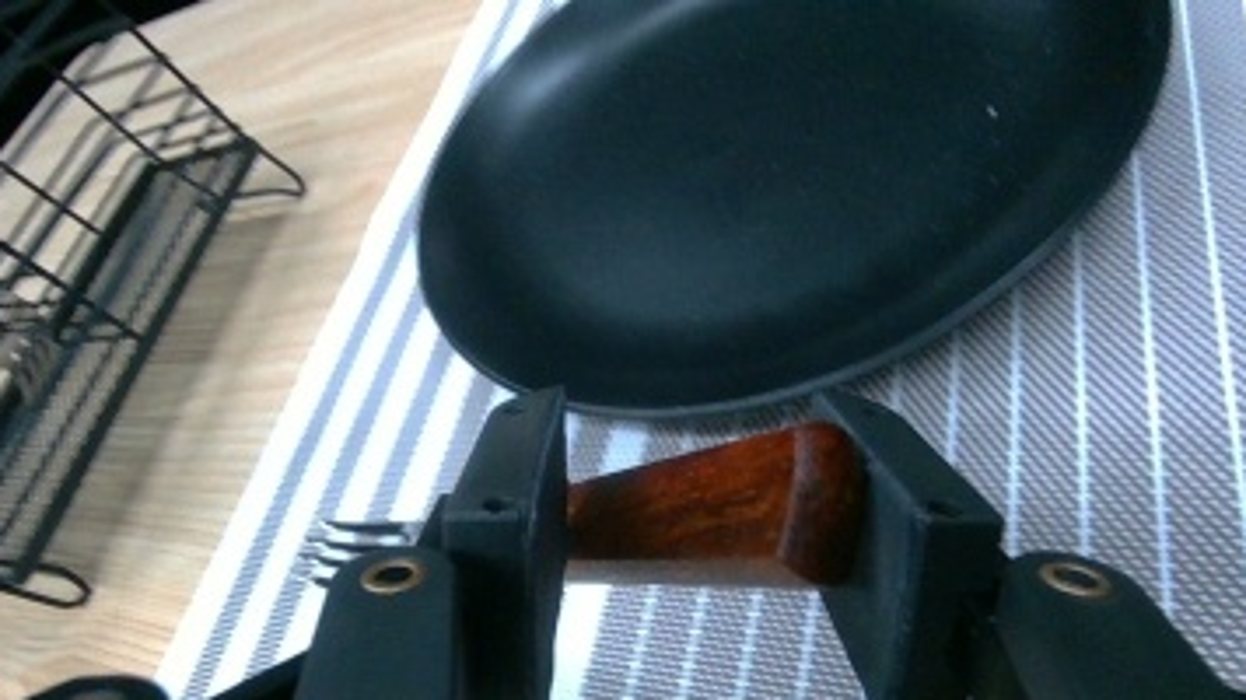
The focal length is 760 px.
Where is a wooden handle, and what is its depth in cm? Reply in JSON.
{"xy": [694, 509], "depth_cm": 9.3}
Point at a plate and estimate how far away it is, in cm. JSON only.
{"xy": [799, 194], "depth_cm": 21.6}
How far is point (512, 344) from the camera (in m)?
0.216
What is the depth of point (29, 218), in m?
0.511
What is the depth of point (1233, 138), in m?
0.177
